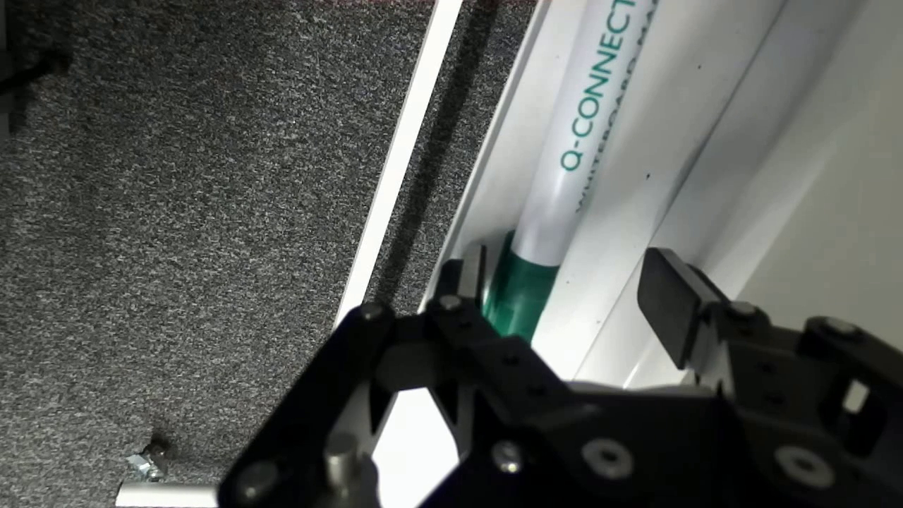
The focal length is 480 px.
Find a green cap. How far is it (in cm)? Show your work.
Location: (522, 284)
Edges: (493, 278), (548, 296)
Span in pixels = √((548 - 493)² + (296 - 278)²) = 58 px
True span ≈ 2.0 cm
Depth = focal length · true span / span in pixels = 480 · 2.0 / 58 = 16.6 cm
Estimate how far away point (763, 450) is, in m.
0.073
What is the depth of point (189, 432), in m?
0.965
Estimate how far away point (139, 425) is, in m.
0.931
